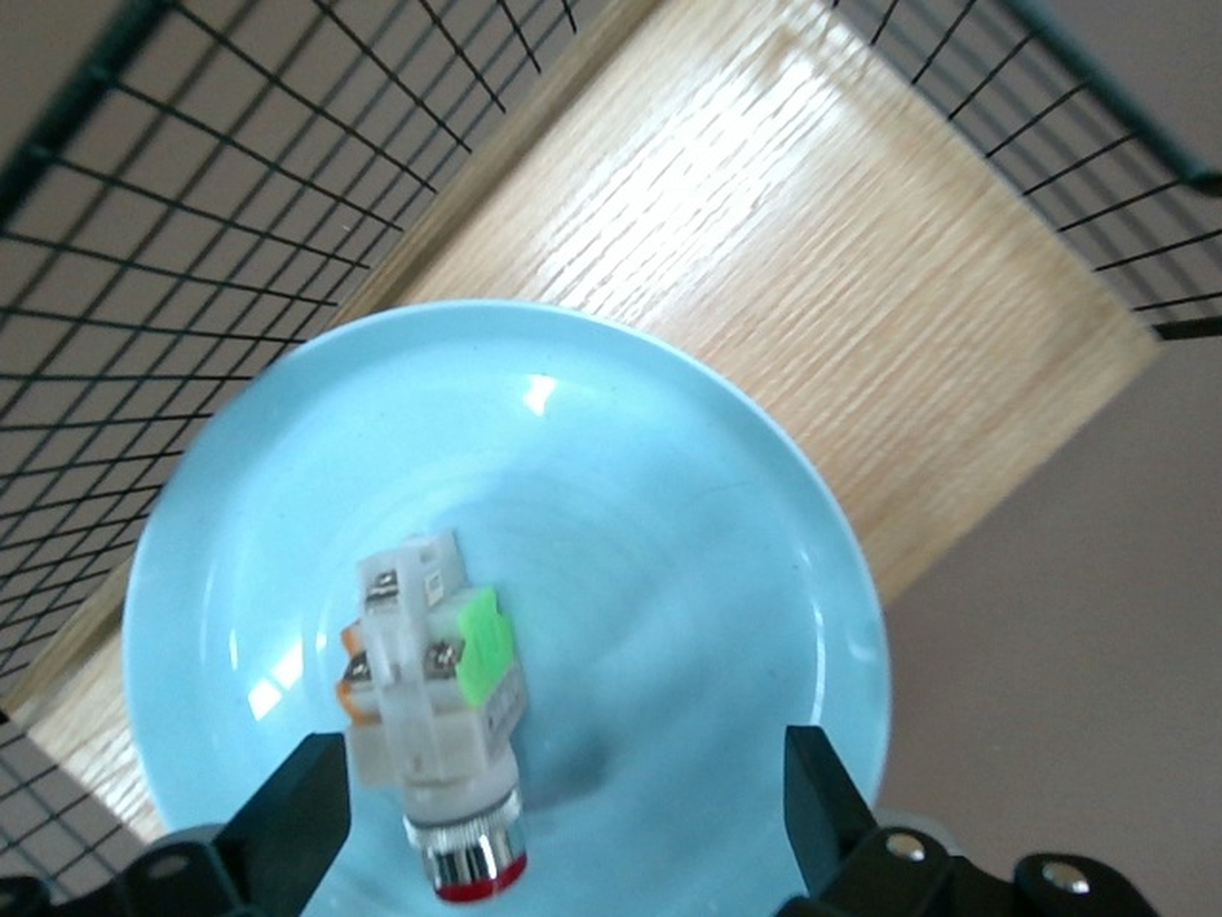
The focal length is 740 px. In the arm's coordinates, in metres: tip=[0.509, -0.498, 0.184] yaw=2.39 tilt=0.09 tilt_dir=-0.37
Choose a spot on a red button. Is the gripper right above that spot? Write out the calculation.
Red button: at (442, 717)
Spot straight below the gripper: (583, 702)
Error right in the image ≈ -0.028 m
Error up in the image ≈ 0.007 m (measured in the arm's xy plane; from this camera angle, the point appears below the landing spot)
Image right, in the arm's axes = (cos(yaw), sin(yaw)) = (cos(2.39), sin(2.39)) = (-0.731, 0.683)
Image up, in the arm's axes = (-sin(yaw), cos(yaw)) = (-0.683, -0.731)
Move = error right · image right + error up · image up = -0.028 · (-0.731, 0.683) + 0.007 · (-0.683, -0.731) = (0.016, -0.024) m
Goal = tip + move = (0.509, -0.498) + (0.016, -0.024) = (0.525, -0.522) m
Length of the move = √(0.016² + (-0.024)²) = 0.029 m
Lined up (within 0.02 m)? 0.029 ≥ 0.02, so no
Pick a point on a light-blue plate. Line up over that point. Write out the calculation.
Light-blue plate: at (650, 516)
Spot straight below the gripper: (583, 702)
Error right in the image ≈ 0.017 m
Error up in the image ≈ 0.048 m
Image right, in the arm's axes = (cos(yaw), sin(yaw)) = (cos(2.39), sin(2.39)) = (-0.731, 0.683)
Image up, in the arm's axes = (-sin(yaw), cos(yaw)) = (-0.683, -0.731)
Move = error right · image right + error up · image up = 0.017 · (-0.731, 0.683) + 0.048 · (-0.683, -0.731) = (-0.045, -0.023) m
Goal = tip + move = (0.509, -0.498) + (-0.045, -0.023) = (0.464, -0.521) m
Length of the move = √((-0.045)² + (-0.023)²) = 0.051 m
Lined up before the move (within 0.02 m)? 0.051 ≥ 0.02, so no
